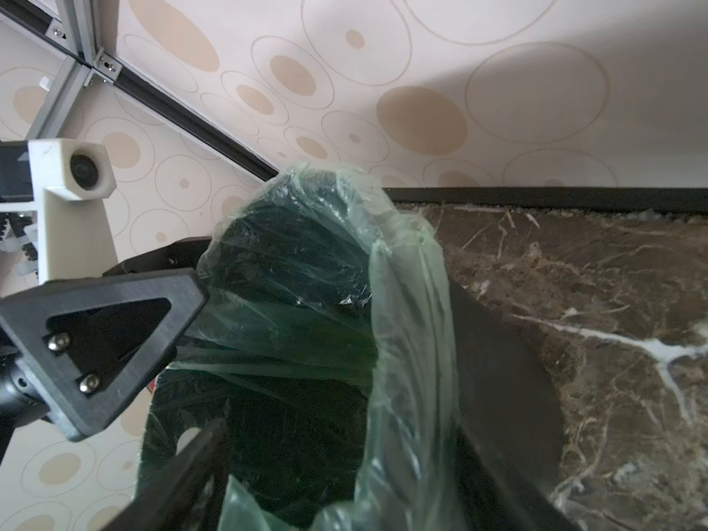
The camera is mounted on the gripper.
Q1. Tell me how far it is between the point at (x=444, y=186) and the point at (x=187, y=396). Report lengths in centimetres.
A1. roughly 38.6cm

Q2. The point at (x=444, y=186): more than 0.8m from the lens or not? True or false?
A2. false

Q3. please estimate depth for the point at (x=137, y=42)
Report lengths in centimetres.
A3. roughly 39.8cm

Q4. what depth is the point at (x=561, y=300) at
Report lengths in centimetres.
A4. roughly 27.8cm

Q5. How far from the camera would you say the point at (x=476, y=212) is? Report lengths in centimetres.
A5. roughly 36.4cm

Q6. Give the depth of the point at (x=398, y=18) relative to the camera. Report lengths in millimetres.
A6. roughly 232mm

